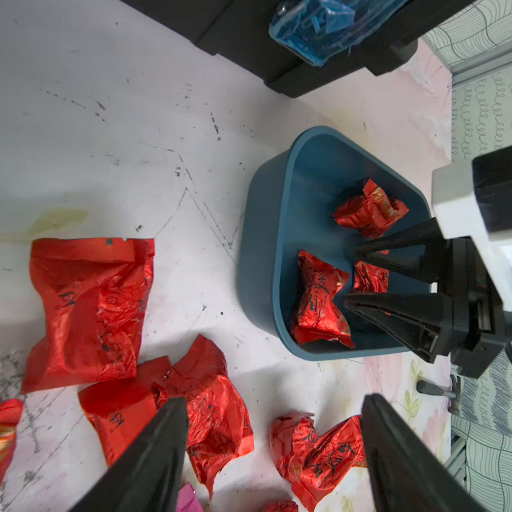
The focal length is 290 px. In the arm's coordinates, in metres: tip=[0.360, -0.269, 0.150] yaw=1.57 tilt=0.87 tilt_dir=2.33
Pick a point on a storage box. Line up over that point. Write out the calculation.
Storage box: at (270, 248)
Going straight down, the gripper lands at: (147, 342)
Error right in the image ≈ 0.059 m
Error up in the image ≈ 0.060 m
Image right, in the arm's axes = (cos(yaw), sin(yaw)) = (cos(1.57), sin(1.57)) = (0.001, 1.000)
Image up, in the arm's axes = (-sin(yaw), cos(yaw)) = (-1.000, 0.001)
Move = error right · image right + error up · image up = 0.059 · (0.001, 1.000) + 0.060 · (-1.000, 0.001) = (-0.060, 0.059) m
Target = tip + move = (0.360, -0.269) + (-0.060, 0.059) = (0.300, -0.210) m
Distance to move = √((-0.060)² + 0.059²) = 0.084 m
Lined up already (within 0.02 m)? 0.084 ≥ 0.02, so no
